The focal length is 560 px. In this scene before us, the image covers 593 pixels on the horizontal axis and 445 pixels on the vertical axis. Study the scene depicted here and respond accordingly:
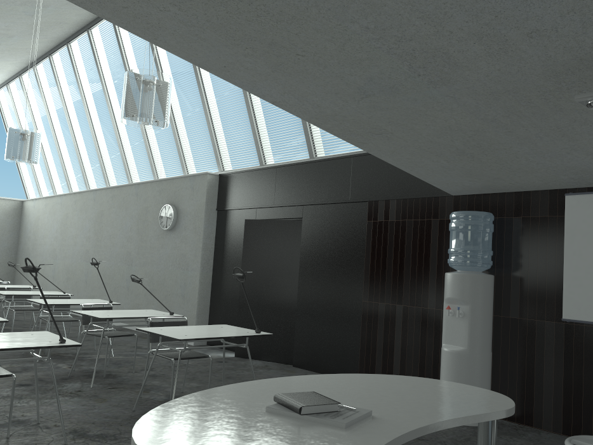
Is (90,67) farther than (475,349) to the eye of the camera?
Yes

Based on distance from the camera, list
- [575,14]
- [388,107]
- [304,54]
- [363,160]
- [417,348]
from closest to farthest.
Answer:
[575,14] → [304,54] → [388,107] → [417,348] → [363,160]

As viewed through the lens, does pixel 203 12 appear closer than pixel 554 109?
Yes

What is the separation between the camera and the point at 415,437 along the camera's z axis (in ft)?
5.91

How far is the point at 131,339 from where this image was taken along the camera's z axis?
8377mm

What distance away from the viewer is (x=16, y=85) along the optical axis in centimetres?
1357

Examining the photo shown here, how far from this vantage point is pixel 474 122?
3.64 m

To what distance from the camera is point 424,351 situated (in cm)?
549

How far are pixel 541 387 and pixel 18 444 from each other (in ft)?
12.9

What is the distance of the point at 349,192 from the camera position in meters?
6.44

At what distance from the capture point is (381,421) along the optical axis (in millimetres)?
1866

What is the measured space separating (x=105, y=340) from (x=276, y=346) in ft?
8.99

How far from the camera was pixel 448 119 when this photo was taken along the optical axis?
3.66 meters

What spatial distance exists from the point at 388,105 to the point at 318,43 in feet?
2.61

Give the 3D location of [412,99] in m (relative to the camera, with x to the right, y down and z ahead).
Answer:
(0.72, -0.76, 3.47)

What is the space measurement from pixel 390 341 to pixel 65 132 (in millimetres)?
9327

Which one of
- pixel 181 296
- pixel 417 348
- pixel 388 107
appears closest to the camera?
pixel 388 107

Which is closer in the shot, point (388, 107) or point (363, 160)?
point (388, 107)

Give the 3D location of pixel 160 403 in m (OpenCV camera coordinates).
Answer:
(-1.17, 1.55, 4.84)

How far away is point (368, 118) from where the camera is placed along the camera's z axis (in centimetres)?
388

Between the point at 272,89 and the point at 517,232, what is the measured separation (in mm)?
2598

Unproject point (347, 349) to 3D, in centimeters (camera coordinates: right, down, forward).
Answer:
(57, 141, 625)

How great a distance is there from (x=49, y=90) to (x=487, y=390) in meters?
12.1
